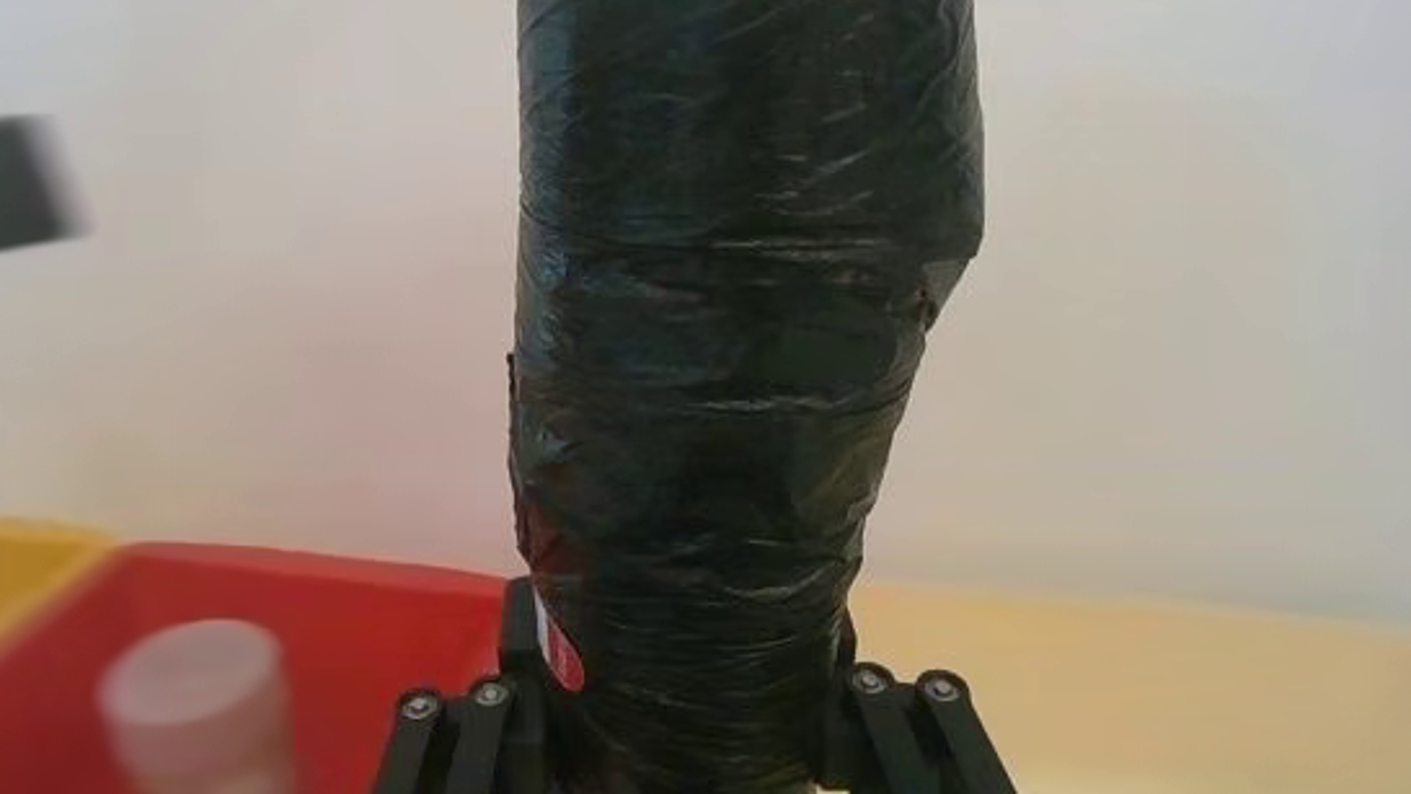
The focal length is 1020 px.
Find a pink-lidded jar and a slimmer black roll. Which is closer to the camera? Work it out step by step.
Pink-lidded jar: pixel (197, 709), depth: about 29.9 cm
Slimmer black roll: pixel (755, 115), depth: about 9.2 cm
Comparison: 9.2 < 29.9
Closer to the camera: slimmer black roll
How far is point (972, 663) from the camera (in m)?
0.364
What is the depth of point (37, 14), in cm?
43.6
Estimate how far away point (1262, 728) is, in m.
0.350
